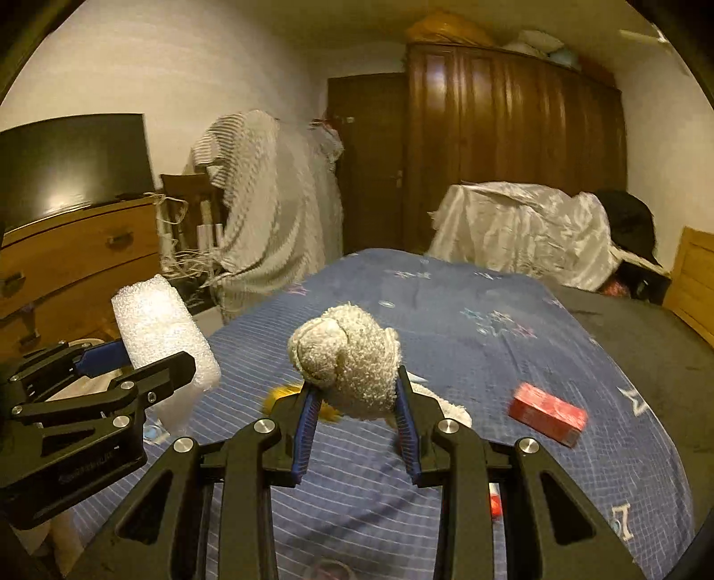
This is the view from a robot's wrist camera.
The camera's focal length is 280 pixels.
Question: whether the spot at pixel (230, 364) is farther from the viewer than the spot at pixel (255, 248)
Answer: No

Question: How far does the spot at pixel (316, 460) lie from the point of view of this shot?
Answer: 0.270 m

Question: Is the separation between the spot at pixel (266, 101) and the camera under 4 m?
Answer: Yes

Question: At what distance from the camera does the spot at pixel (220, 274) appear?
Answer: 1.119 m

